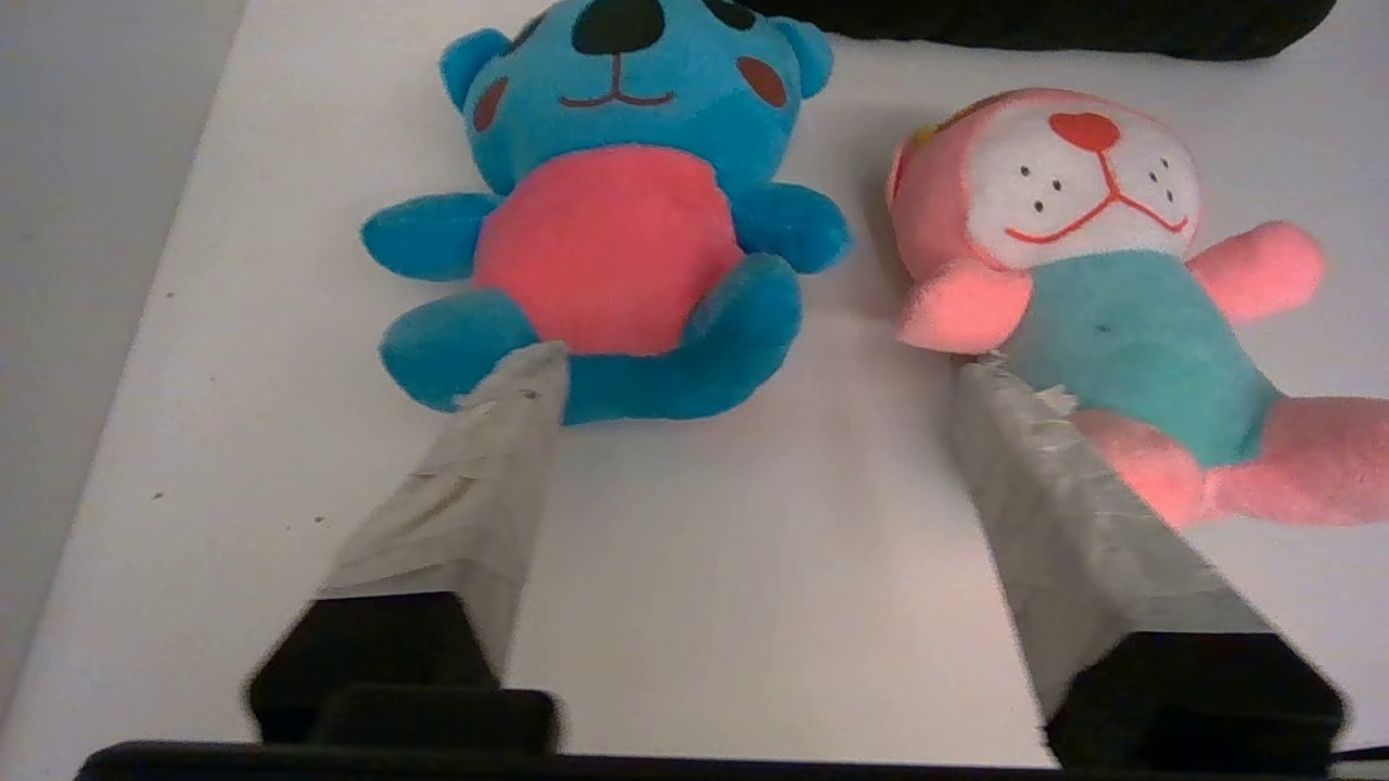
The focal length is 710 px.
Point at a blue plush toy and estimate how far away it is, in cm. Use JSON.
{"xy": [638, 242], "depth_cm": 21.1}
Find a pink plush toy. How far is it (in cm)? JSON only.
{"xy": [1044, 196], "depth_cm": 25.0}
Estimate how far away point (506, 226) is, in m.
0.219
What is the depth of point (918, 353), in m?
0.286
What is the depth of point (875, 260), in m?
0.309
